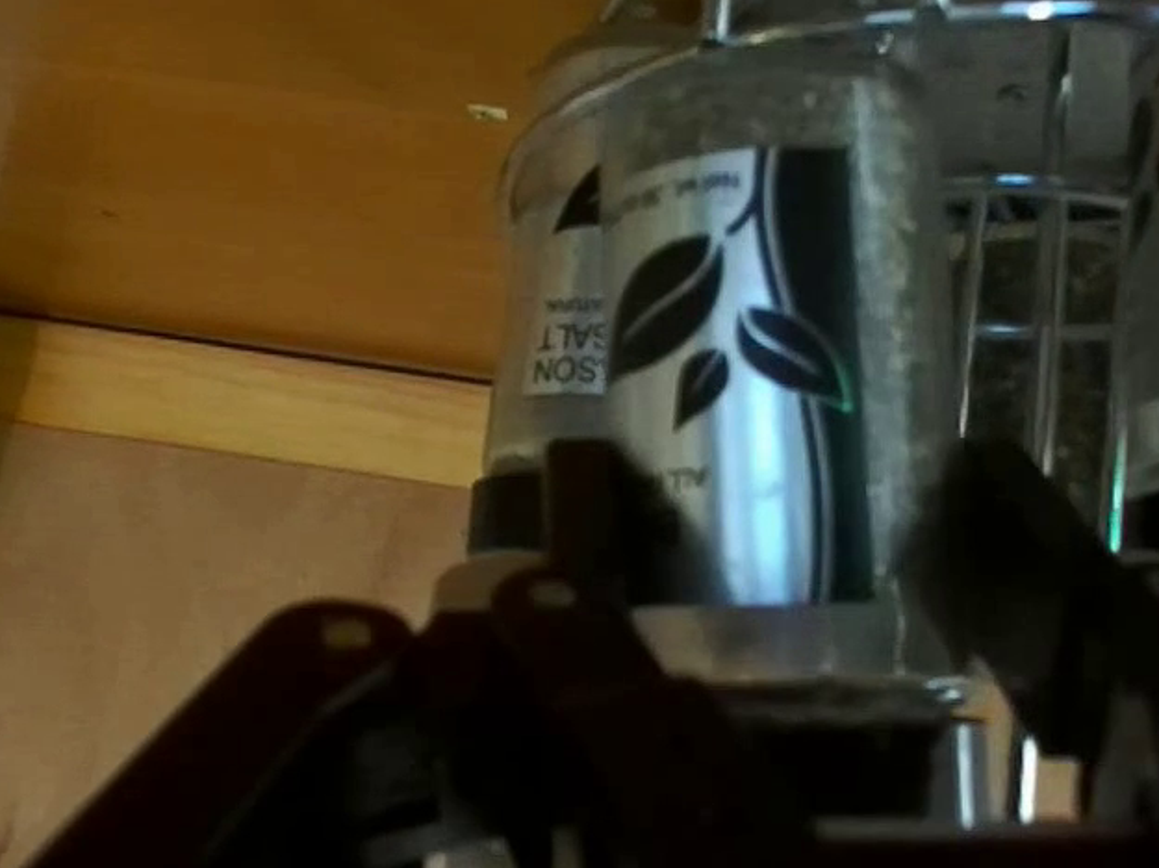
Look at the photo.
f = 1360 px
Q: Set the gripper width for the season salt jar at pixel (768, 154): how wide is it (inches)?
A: Roughly 1.5 inches.
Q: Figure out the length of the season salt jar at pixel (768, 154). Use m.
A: 0.065 metres, roughly.
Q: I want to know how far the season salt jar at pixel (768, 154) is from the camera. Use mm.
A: 157 millimetres from the camera.
